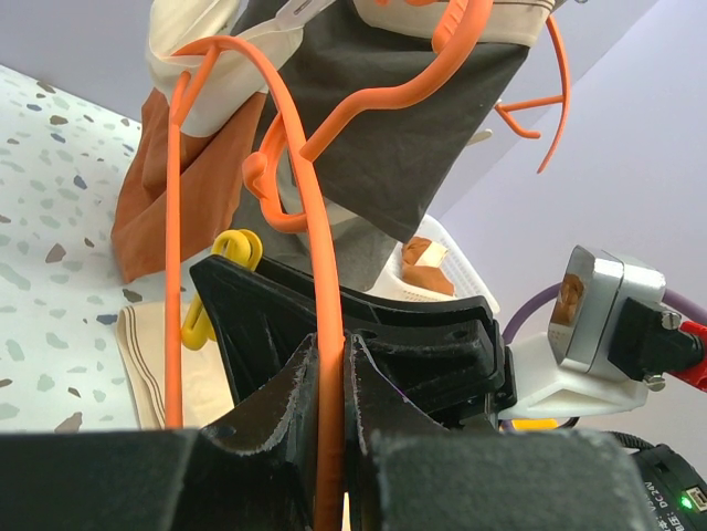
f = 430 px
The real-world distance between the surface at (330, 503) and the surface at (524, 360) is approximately 99mm.
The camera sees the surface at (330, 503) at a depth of 100mm.
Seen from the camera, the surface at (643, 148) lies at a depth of 809mm.
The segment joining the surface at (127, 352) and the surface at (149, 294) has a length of 77mm.
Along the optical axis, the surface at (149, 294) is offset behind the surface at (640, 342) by 294mm.
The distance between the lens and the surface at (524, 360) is 167mm.
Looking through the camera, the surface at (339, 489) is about 101mm away.
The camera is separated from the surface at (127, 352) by 367mm.
